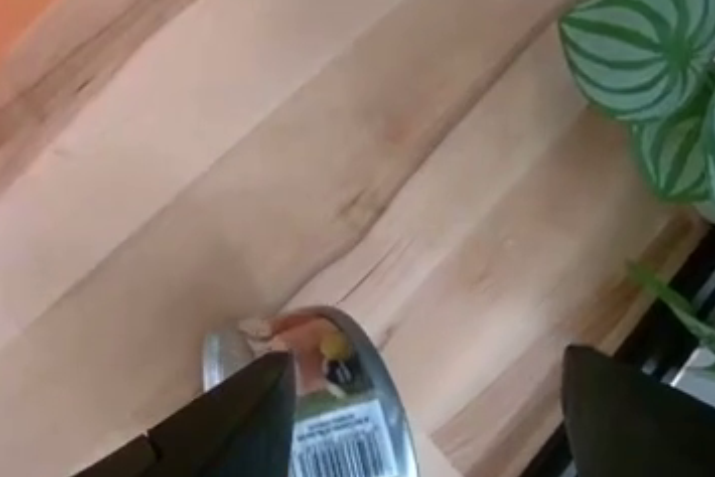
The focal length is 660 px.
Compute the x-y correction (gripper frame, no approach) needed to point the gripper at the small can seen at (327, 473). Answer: left by 24mm, down by 45mm
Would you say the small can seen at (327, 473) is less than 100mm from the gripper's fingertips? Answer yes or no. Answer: yes
